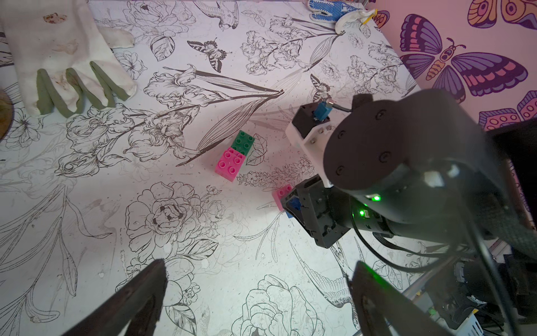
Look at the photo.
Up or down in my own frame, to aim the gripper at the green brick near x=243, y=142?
down
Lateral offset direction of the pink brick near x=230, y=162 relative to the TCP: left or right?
left
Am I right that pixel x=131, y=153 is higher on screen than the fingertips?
Yep.
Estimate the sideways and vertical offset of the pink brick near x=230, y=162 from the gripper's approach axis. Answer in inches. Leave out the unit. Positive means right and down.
[-1.7, 1.2]
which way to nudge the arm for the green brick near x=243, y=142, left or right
left
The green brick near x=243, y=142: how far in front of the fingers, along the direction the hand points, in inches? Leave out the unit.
9.8
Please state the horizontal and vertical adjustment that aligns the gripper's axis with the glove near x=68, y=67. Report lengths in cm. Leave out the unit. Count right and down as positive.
[-31.3, -8.3]
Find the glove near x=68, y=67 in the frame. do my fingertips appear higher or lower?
Lower.
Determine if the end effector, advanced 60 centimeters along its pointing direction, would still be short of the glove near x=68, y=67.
Nope.
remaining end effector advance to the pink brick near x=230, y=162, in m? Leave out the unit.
0.178
